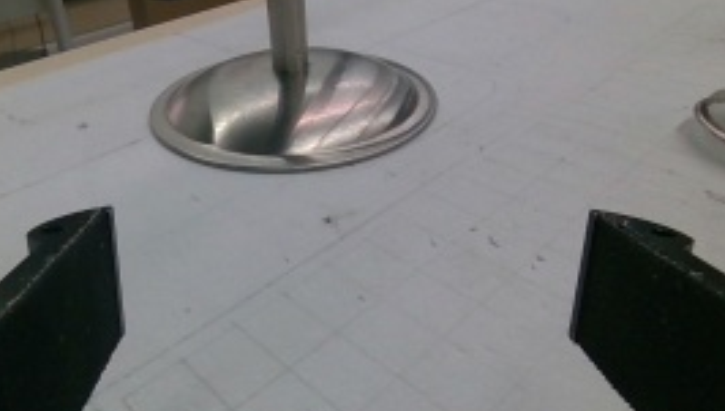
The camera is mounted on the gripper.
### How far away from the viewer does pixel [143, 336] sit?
Close to 17 cm.

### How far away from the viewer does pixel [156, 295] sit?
Close to 19 cm.

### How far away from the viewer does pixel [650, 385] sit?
Close to 9 cm.

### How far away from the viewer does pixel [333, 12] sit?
Close to 45 cm.

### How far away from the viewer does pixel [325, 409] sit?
Close to 16 cm.

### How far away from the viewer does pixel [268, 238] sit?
Close to 22 cm.

